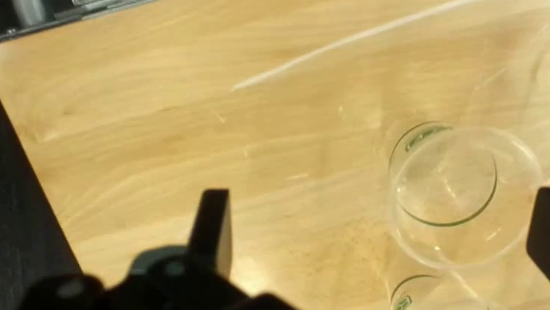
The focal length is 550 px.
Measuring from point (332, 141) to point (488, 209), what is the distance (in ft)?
0.44

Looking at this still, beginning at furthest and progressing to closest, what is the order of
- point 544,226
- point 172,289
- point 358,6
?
point 358,6 → point 544,226 → point 172,289

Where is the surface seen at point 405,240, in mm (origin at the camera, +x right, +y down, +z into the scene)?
(106, 69, 437)

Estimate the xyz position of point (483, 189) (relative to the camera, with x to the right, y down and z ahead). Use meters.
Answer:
(0.163, 0.027, 0.420)

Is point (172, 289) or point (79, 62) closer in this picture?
point (172, 289)

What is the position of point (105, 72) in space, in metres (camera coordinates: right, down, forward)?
(-0.128, -0.062, 0.423)

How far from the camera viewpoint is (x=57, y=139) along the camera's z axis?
0.43m

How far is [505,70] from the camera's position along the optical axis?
41.6 cm

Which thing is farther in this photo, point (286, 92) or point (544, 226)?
point (286, 92)

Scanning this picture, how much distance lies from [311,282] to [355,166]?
11.1 cm

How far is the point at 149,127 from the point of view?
1.408ft

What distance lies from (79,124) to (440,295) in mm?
328

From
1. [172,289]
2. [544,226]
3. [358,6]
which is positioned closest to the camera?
[172,289]

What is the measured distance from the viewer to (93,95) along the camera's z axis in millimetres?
427

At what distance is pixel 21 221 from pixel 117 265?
1.18 metres

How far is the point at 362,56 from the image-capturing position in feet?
1.36

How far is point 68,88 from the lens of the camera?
426 millimetres

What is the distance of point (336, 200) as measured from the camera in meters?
0.44

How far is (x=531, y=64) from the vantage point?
0.42 m

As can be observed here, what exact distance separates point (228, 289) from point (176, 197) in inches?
13.33

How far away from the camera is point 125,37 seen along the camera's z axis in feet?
1.37

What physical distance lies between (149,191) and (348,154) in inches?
6.29

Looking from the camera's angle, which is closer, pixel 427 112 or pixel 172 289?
pixel 172 289
